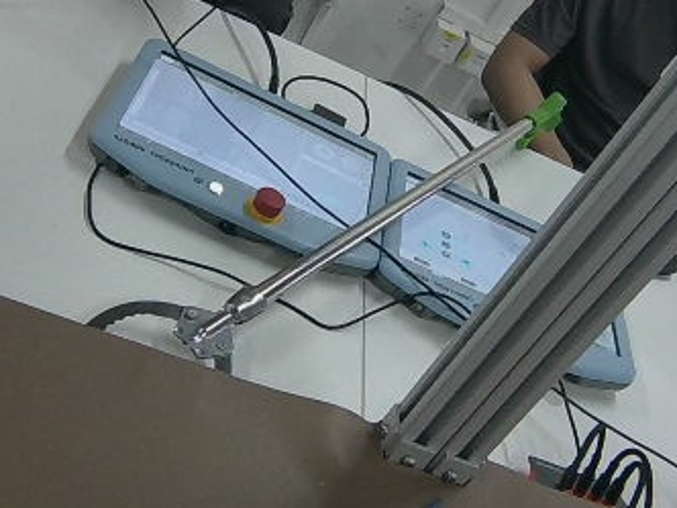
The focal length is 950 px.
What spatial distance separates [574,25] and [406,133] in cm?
61.9

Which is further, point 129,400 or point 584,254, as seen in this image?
point 129,400

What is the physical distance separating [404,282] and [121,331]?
0.292 meters

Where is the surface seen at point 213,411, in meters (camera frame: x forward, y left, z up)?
(0.597, 0.078, -0.097)

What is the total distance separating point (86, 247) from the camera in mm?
798

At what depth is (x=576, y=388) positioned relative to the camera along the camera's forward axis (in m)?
0.973

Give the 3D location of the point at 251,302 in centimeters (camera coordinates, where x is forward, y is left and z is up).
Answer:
(78.8, 7.1, -4.0)

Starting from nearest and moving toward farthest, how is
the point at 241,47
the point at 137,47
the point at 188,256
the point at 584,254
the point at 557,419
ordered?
the point at 584,254 < the point at 188,256 < the point at 557,419 < the point at 137,47 < the point at 241,47

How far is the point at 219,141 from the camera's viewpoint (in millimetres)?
936

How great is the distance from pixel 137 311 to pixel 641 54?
118.9 cm

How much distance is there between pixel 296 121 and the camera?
3.376ft

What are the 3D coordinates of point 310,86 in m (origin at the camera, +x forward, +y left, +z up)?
(1.158, 0.034, 0.206)

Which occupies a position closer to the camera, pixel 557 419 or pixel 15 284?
pixel 15 284

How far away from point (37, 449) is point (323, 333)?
366 mm

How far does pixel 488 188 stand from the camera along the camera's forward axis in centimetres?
117.0

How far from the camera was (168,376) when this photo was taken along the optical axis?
59.9 cm

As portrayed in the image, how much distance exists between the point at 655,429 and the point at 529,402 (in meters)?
0.455

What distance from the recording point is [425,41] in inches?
100.08

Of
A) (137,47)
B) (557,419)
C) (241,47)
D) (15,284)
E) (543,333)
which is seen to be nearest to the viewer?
(543,333)

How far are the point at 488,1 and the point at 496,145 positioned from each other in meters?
1.491

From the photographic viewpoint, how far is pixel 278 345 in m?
0.819

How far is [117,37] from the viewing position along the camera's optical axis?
3.418ft

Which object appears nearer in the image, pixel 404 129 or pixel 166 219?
pixel 166 219
